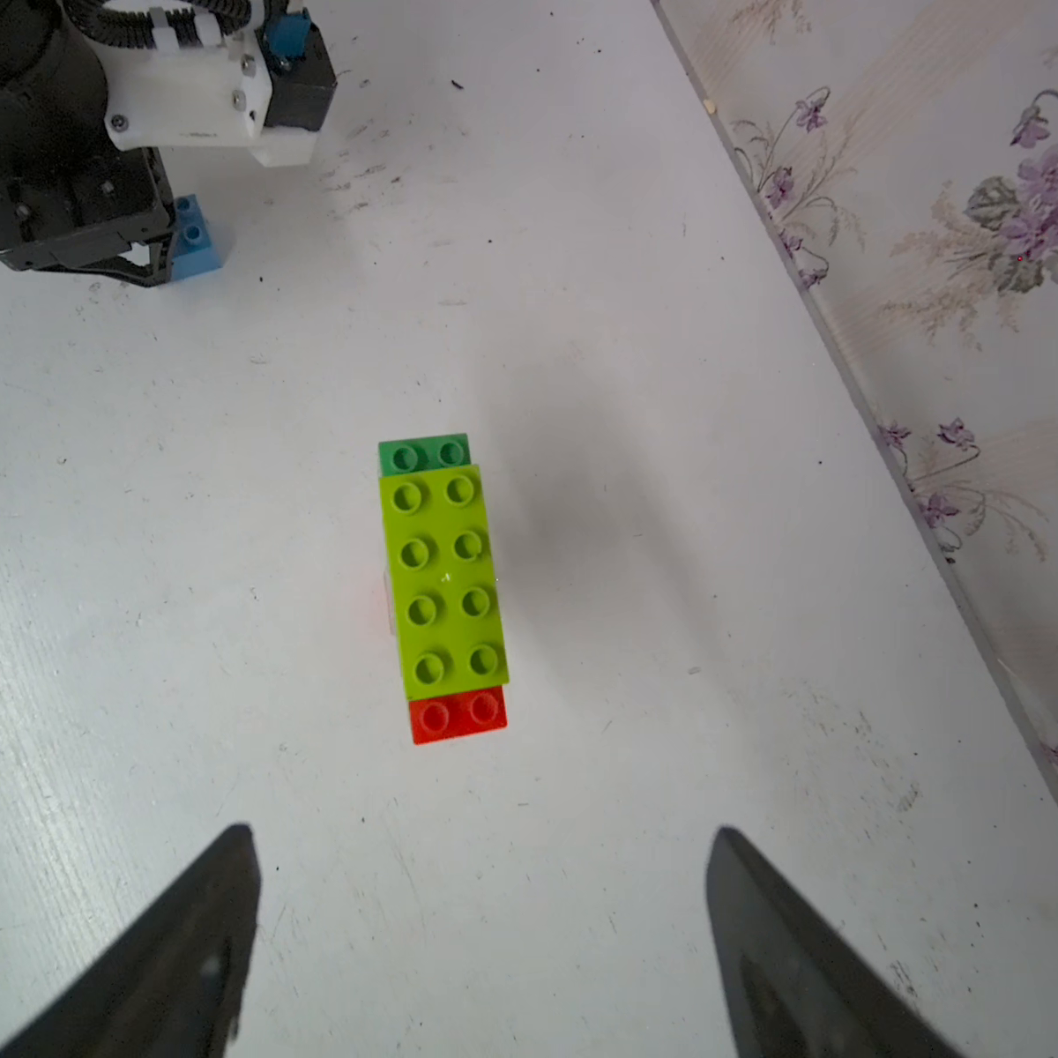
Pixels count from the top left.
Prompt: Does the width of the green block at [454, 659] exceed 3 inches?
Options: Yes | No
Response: No

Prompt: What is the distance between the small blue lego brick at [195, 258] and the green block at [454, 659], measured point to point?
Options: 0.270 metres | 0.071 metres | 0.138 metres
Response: 0.270 metres

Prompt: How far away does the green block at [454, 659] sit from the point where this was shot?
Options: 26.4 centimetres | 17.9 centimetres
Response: 17.9 centimetres

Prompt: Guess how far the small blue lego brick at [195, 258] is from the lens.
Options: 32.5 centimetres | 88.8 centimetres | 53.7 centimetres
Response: 32.5 centimetres

